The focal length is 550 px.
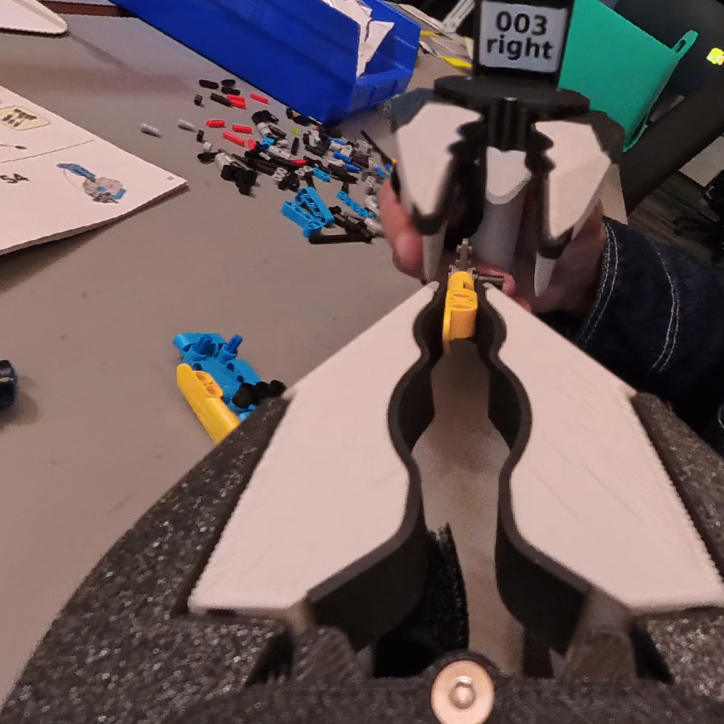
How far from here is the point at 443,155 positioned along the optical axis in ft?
0.545

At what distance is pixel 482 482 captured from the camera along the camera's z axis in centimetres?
27.3

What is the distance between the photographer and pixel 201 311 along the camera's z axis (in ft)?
0.954

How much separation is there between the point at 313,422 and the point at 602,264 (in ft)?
0.908

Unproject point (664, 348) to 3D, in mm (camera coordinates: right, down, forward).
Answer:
(196, -8, 324)

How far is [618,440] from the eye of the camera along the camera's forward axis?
0.080 metres

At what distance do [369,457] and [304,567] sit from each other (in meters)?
0.019

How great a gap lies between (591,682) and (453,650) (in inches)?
6.29

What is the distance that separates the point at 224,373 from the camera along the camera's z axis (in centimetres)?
24.9

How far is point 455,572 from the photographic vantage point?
22.0 centimetres

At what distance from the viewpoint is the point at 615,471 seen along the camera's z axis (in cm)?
7.5

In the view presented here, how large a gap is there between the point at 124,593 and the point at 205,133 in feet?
1.398

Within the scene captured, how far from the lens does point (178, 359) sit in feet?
0.862

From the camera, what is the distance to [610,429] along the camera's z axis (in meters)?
0.082

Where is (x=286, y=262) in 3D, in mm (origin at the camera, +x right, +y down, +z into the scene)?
(-43, -62, 351)

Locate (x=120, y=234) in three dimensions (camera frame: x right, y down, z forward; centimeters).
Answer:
(-12.0, -6.7, 31.2)
